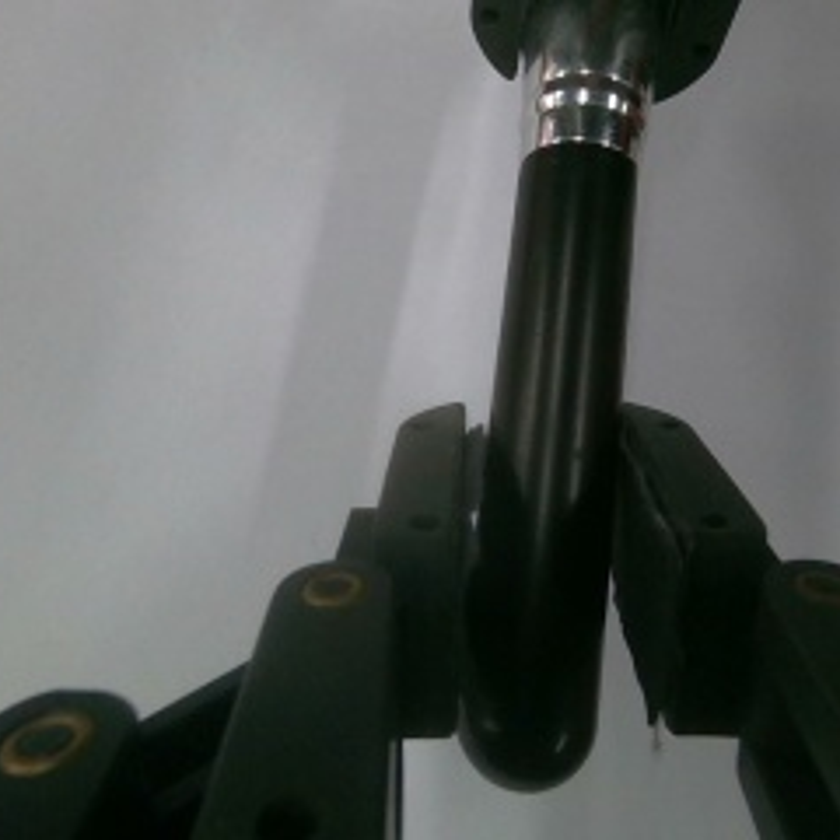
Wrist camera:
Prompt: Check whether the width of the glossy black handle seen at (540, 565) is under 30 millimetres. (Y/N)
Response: Y

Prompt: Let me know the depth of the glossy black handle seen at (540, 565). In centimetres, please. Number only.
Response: 9.0

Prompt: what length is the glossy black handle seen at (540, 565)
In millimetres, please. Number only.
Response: 78

